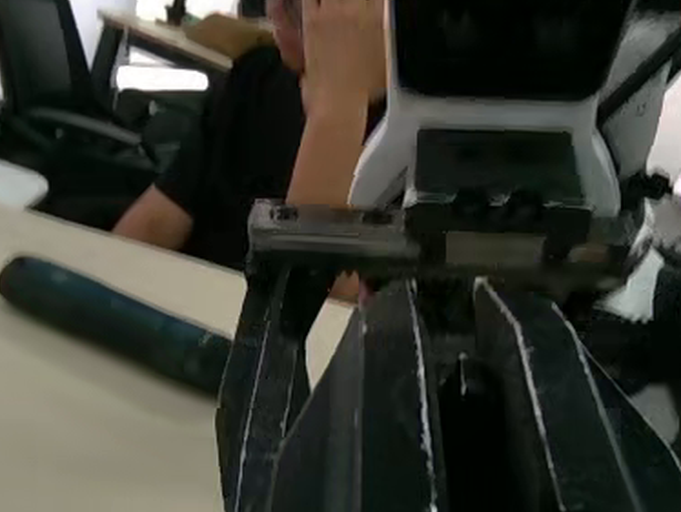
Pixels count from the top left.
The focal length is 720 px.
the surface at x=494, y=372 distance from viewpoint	8 cm
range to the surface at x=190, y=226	91 cm
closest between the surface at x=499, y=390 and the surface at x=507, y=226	the surface at x=499, y=390
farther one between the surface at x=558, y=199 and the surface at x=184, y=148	the surface at x=184, y=148
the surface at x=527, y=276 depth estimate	14 cm
